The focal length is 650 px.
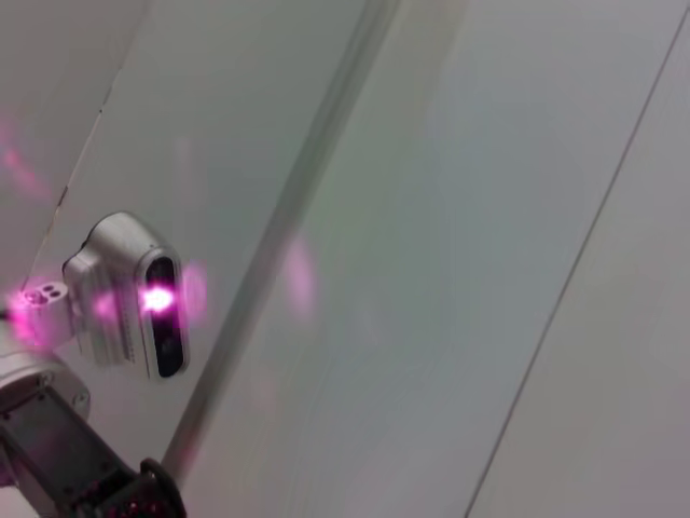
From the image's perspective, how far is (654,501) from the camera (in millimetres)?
347

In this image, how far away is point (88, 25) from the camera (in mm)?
1120

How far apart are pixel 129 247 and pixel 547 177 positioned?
31.0 centimetres

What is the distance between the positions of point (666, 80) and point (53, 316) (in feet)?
1.280

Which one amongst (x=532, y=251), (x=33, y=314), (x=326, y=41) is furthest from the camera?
(x=326, y=41)

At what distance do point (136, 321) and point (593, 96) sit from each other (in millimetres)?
353

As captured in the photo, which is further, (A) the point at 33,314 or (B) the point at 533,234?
(B) the point at 533,234

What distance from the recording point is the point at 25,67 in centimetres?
111.4

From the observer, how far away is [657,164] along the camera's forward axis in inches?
16.15

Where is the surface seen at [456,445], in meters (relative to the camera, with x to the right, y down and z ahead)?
(0.078, 0.137, 0.488)

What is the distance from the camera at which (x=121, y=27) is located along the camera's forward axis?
1.124 metres

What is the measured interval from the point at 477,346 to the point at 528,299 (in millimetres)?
59

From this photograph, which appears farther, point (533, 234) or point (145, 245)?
point (533, 234)

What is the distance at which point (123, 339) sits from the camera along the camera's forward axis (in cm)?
34.5

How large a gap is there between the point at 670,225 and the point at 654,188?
0.095 feet

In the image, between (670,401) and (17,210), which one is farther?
(17,210)

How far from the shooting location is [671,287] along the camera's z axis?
1.237 feet

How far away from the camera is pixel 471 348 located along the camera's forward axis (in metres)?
0.506

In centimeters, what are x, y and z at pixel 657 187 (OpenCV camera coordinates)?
(18.7, -4.5, 40.5)

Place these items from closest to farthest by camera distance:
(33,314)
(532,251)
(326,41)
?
(33,314) → (532,251) → (326,41)

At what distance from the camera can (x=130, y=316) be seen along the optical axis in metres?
0.334

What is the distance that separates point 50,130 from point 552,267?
0.982 meters

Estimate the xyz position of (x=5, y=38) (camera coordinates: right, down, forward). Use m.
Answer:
(-0.578, -0.372, 1.098)
